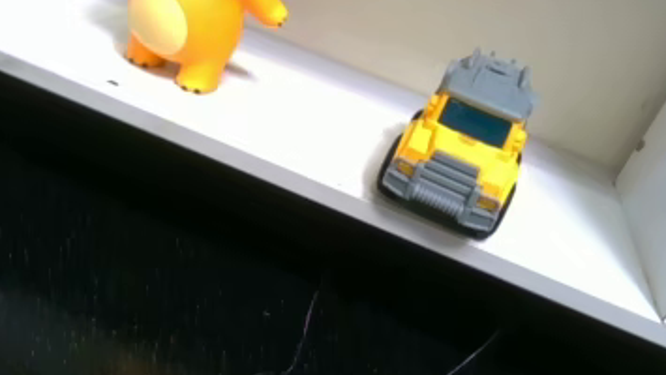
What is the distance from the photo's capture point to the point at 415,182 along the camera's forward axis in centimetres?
28.7

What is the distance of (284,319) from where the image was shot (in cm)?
35.5

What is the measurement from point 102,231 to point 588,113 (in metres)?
0.35

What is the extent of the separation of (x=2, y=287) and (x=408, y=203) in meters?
0.21

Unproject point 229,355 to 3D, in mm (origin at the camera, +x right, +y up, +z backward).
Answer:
(-55, -89, -314)

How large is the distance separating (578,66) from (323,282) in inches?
9.26

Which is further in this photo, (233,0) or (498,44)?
(498,44)

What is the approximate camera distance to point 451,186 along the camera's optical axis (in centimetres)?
28.3

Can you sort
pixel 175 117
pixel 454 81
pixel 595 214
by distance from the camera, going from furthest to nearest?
pixel 595 214 > pixel 175 117 > pixel 454 81

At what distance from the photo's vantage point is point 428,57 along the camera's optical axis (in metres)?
0.47

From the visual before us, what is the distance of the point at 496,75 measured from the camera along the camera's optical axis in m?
0.30

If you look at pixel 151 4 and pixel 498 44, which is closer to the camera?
pixel 151 4

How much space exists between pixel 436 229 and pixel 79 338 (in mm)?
186

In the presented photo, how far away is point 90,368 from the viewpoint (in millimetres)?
278

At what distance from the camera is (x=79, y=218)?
1.235 feet

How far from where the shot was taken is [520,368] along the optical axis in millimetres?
384

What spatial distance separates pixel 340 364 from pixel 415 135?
0.14 meters

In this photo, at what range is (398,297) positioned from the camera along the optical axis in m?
0.41

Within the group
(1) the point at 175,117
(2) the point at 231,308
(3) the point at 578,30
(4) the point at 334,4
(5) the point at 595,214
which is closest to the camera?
(1) the point at 175,117

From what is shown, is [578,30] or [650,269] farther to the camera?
[578,30]

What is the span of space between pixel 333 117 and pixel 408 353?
5.99 inches

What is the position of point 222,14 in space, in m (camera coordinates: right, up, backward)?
(-0.061, 0.093, -0.336)

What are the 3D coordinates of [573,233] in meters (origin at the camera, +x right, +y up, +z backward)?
(0.137, -0.027, -0.355)
